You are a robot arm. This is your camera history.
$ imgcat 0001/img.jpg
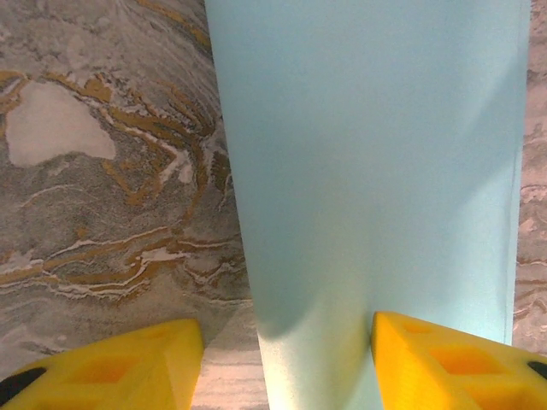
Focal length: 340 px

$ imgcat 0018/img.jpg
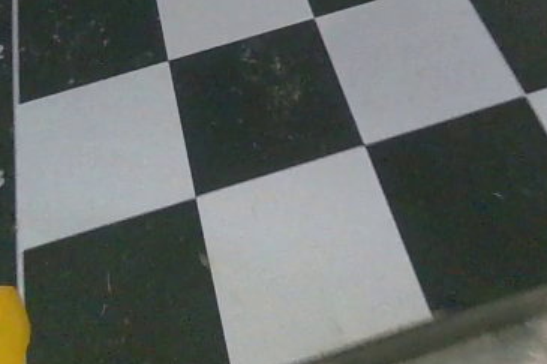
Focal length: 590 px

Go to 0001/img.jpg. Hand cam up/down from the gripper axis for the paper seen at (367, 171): Up.
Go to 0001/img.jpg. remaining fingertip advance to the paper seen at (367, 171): 18 millimetres.
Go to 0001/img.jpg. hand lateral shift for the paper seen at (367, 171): Right: 23 millimetres.
